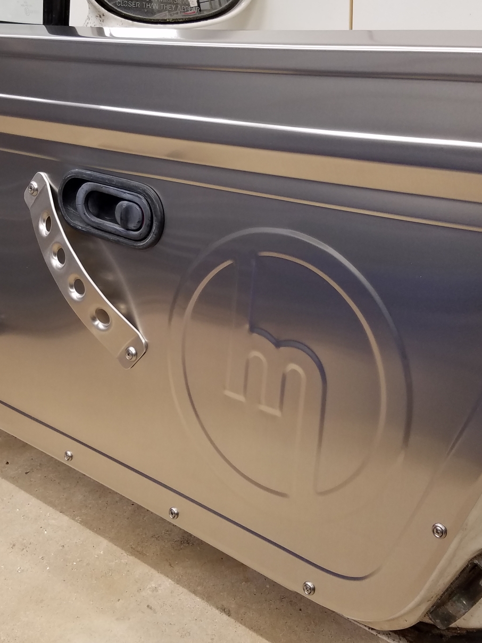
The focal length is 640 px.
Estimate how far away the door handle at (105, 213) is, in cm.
67.3
